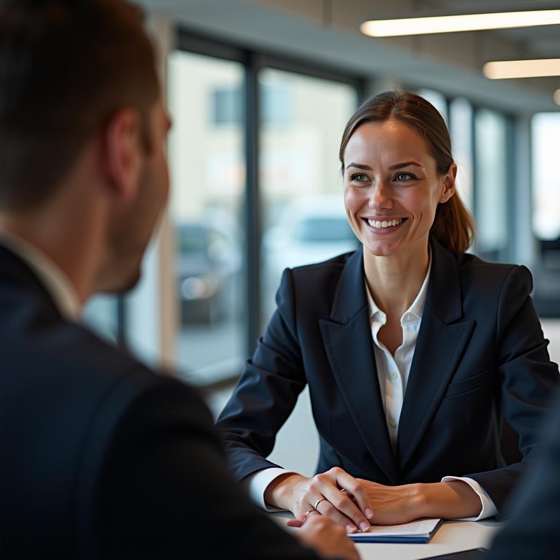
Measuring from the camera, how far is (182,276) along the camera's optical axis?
244 inches

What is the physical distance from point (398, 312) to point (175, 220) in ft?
12.3

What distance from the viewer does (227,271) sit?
6.69 metres

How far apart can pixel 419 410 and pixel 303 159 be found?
18.4ft

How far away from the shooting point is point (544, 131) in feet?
41.5

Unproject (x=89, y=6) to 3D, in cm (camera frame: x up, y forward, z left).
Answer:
(30, 92, 21)

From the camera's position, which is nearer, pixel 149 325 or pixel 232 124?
pixel 149 325

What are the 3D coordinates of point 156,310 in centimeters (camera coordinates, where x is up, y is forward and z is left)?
(-19, 530, 77)

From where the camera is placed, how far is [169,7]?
4.98 metres

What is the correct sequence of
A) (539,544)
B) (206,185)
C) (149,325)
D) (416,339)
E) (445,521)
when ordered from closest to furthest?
(539,544) < (445,521) < (416,339) < (149,325) < (206,185)

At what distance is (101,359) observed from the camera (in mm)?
831

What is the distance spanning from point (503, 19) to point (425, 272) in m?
2.12

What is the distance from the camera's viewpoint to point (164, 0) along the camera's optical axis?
478cm

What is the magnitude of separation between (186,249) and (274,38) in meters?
1.63

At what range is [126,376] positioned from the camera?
810 mm

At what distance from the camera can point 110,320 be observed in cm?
540

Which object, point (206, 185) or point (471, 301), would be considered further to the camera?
point (206, 185)

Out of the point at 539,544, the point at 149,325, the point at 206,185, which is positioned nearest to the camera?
the point at 539,544

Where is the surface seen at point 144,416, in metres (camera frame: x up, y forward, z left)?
(-0.13, 0.79, 0.13)

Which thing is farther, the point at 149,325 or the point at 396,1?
the point at 396,1

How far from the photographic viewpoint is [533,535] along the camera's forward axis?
0.85m

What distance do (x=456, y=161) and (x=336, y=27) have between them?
3775 mm

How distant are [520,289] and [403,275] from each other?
29cm
